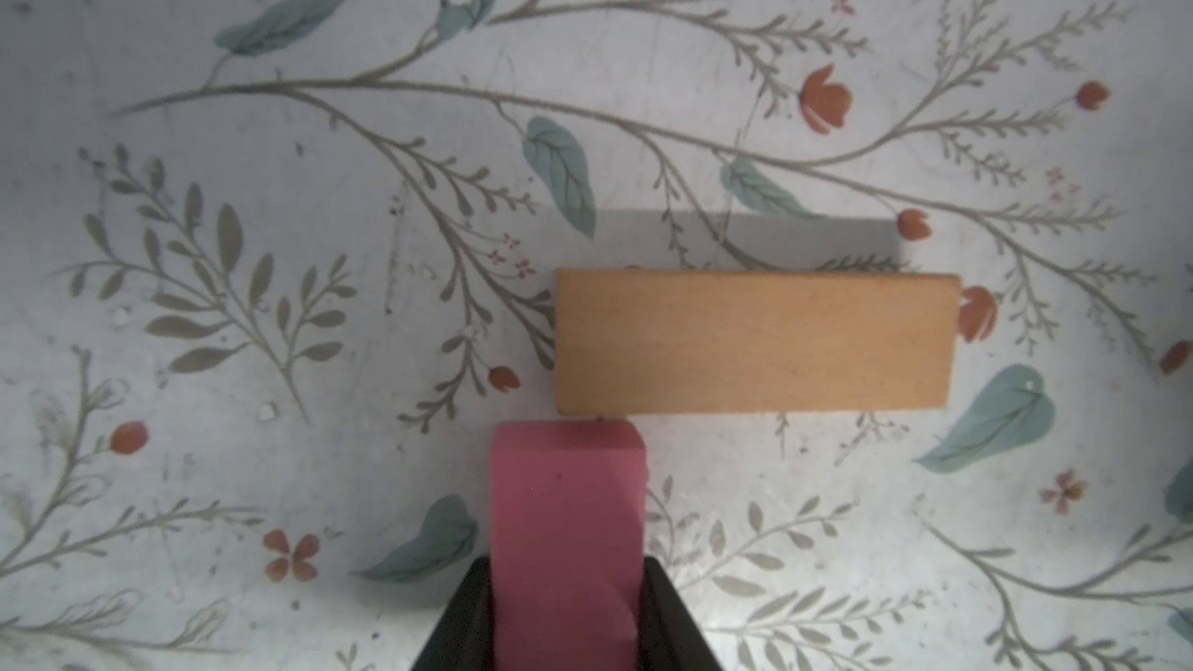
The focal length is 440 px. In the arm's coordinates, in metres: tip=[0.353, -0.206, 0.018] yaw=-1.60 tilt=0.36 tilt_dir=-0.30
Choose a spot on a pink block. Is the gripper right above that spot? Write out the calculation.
Pink block: pixel (564, 503)
Spot straight below the gripper: (564, 578)
Offset right in the picture ≈ -0.002 m
Offset up in the picture ≈ 0.023 m
Picture right, in the arm's axes = (cos(yaw), sin(yaw)) = (cos(-1.60), sin(-1.60)) = (-0.029, -1.000)
Picture up, in the arm's axes = (-sin(yaw), cos(yaw)) = (1.000, -0.029)
Move = offset right × picture right + offset up × picture up = -0.002 × (-0.029, -1.000) + 0.023 × (1.000, -0.029) = (0.023, 0.001) m
Goal = tip + move = (0.353, -0.206) + (0.023, 0.001) = (0.376, -0.205) m
Length of the move = √(0.023² + 0.001²) = 0.023 m
Lined up (within 0.02 m)? 0.023 ≥ 0.02, so no
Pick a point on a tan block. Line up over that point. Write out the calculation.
Tan block: pixel (754, 342)
Spot straight below the gripper: (564, 578)
Offset right in the picture ≈ 0.034 m
Offset up in the picture ≈ 0.049 m
Picture right, in the arm's axes = (cos(yaw), sin(yaw)) = (cos(-1.60), sin(-1.60)) = (-0.029, -1.000)
Picture up, in the arm's axes = (-sin(yaw), cos(yaw)) = (1.000, -0.029)
Move = offset right × picture right + offset up × picture up = 0.034 × (-0.029, -1.000) + 0.049 × (1.000, -0.029) = (0.048, -0.035) m
Goal = tip + move = (0.353, -0.206) + (0.048, -0.035) = (0.401, -0.241) m
Length of the move = √(0.048² + (-0.035)²) = 0.059 m
Lined up to begin with (within 0.02 m)? 0.059 ≥ 0.02, so no
